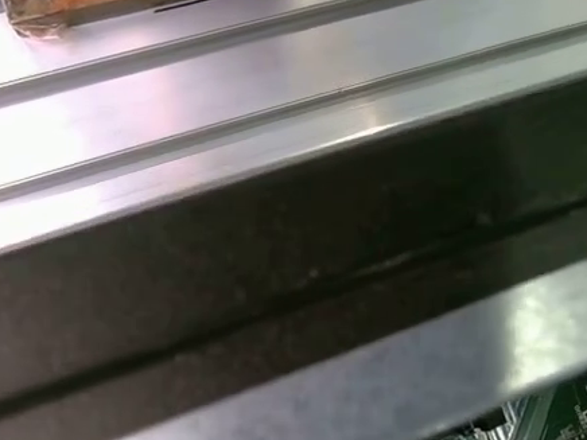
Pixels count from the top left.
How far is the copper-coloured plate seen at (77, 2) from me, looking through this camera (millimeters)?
Roughly 215 mm from the viewpoint.
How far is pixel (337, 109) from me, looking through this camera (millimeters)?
Roughly 220 mm from the viewpoint.
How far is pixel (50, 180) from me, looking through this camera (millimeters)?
Roughly 205 mm from the viewpoint.
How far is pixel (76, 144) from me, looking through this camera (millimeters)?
Roughly 210 mm from the viewpoint.
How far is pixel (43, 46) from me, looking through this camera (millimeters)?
Roughly 219 mm from the viewpoint.
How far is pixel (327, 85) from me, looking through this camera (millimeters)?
Roughly 223 mm from the viewpoint.
